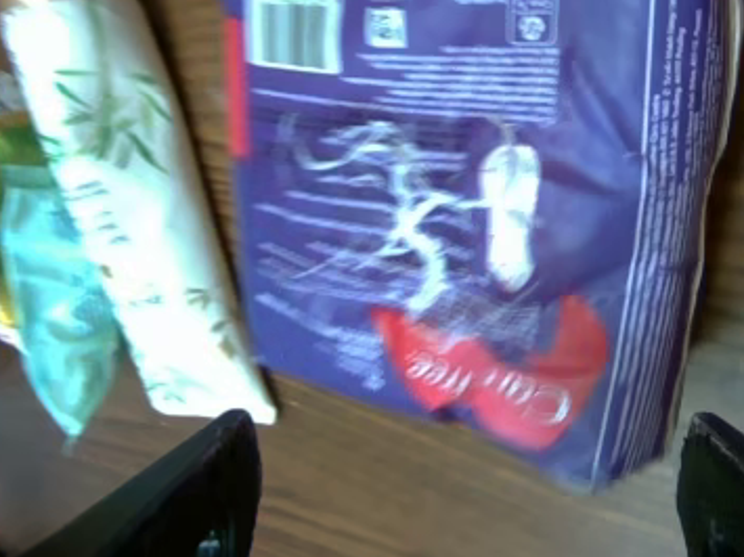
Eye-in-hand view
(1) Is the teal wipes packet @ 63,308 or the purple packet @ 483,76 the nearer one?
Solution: purple packet
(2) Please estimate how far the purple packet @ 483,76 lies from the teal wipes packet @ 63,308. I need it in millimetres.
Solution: 236
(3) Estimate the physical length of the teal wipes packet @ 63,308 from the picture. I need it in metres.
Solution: 0.111
